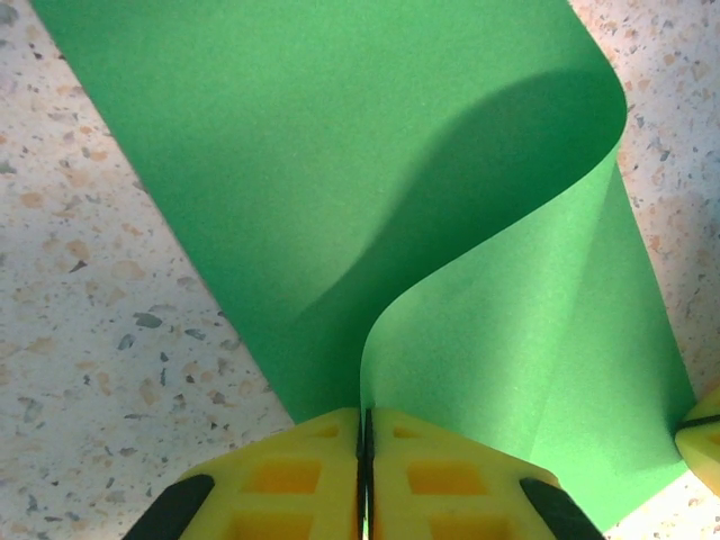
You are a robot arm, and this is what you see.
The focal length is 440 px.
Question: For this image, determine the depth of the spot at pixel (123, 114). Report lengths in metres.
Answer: around 0.080m

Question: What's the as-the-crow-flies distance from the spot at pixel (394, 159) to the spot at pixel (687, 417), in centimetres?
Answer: around 11.3cm

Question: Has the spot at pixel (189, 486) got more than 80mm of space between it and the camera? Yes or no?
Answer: no

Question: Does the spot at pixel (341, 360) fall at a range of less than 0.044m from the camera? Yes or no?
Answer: no

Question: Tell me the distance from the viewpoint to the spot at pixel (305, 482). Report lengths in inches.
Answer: around 2.8in

